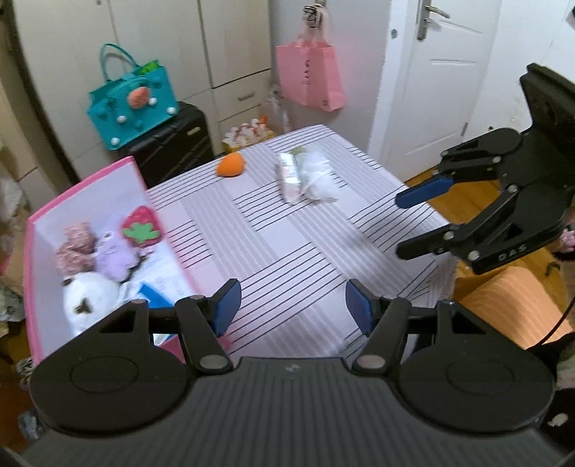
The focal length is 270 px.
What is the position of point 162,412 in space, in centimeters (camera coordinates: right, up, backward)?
(-2.4, -3.6, -3.7)

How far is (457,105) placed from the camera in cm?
116.0

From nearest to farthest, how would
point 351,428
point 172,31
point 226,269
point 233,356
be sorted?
1. point 351,428
2. point 233,356
3. point 226,269
4. point 172,31

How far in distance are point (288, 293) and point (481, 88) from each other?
1.69 metres

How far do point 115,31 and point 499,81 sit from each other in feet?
6.23

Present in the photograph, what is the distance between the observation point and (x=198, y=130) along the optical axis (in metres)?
0.93

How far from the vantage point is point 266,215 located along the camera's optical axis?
0.41m

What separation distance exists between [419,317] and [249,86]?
4.414ft

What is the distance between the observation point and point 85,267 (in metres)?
0.28

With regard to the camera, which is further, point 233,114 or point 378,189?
point 233,114

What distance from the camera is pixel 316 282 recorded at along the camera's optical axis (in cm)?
33.6

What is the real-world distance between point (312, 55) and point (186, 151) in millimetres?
603

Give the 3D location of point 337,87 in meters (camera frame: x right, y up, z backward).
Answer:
(0.180, 0.507, -0.919)

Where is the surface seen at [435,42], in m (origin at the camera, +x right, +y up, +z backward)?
(0.566, 0.700, -0.760)

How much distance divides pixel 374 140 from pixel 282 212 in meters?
0.74

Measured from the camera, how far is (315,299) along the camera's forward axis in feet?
1.05

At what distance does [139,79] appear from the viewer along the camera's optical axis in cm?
66.3

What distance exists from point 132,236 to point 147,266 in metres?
0.05

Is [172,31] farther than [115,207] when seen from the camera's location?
Yes

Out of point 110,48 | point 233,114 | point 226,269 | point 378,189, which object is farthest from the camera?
point 233,114

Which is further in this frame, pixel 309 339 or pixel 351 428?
pixel 309 339

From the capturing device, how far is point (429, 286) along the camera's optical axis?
1.081 feet

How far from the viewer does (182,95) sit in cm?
99.2
